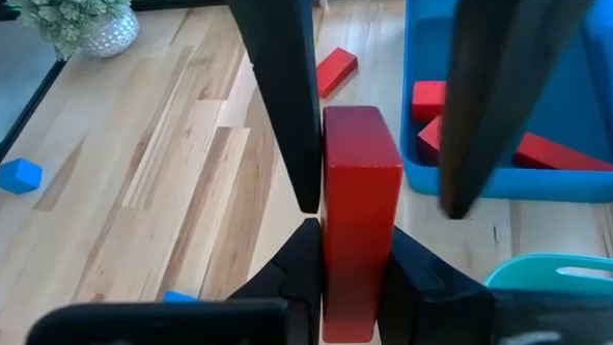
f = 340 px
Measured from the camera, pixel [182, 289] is 13 in away.
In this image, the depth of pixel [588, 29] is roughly 14 in.
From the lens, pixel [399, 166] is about 3 in away.
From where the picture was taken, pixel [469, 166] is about 3 in away.
